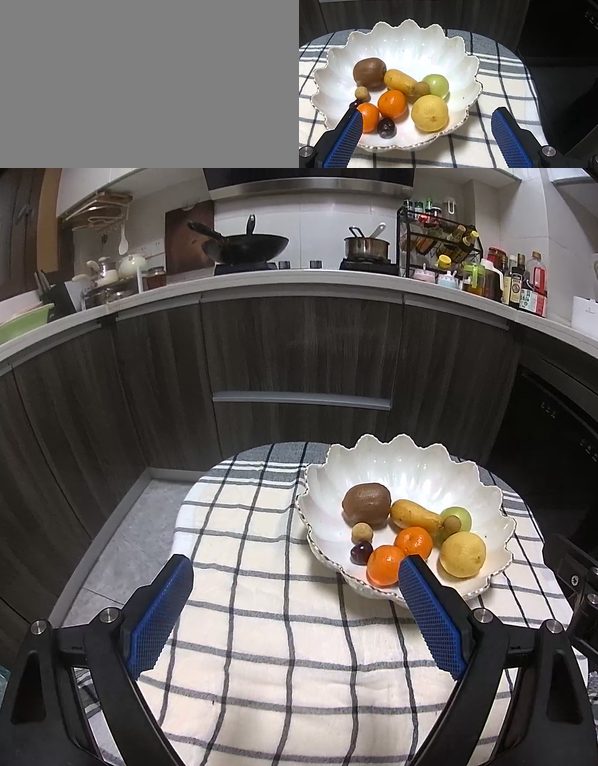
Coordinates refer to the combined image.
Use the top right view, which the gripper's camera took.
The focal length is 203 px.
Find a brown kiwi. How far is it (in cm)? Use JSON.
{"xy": [369, 72], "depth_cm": 33.8}
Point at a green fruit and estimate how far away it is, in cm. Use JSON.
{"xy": [438, 85], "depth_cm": 31.5}
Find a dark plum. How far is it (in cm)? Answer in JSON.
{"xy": [386, 127], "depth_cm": 28.2}
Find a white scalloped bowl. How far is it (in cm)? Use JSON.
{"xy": [404, 39], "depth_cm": 42.5}
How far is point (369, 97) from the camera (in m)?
0.349
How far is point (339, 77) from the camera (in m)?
0.359
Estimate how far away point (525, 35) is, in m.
0.843
